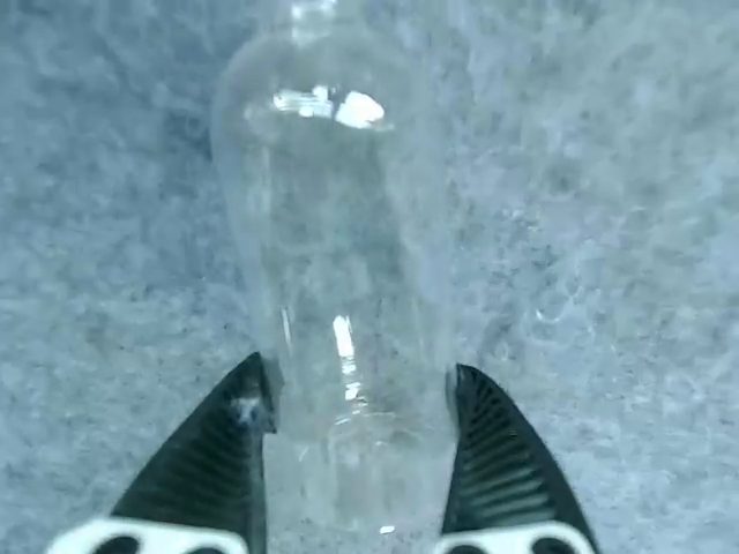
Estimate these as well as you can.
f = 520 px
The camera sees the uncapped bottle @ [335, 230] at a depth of five inches.
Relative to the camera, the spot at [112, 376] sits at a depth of five inches.
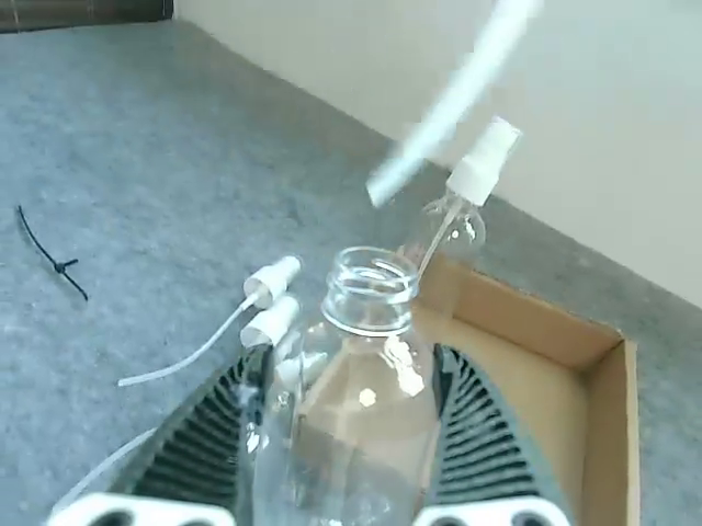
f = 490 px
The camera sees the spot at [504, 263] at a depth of sixteen inches.
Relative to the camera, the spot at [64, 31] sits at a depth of twenty-three inches.
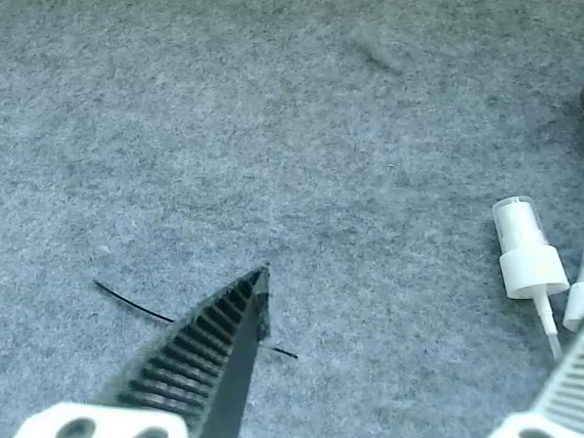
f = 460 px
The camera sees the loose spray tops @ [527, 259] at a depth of seven inches.
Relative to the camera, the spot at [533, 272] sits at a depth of seven inches.
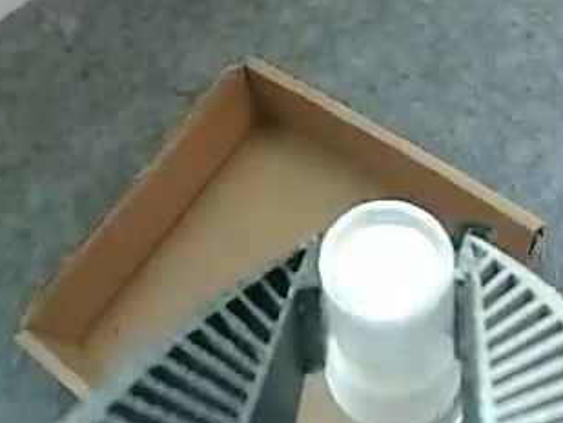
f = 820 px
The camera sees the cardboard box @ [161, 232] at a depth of fifteen inches.
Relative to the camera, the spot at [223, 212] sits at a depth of fifteen inches.
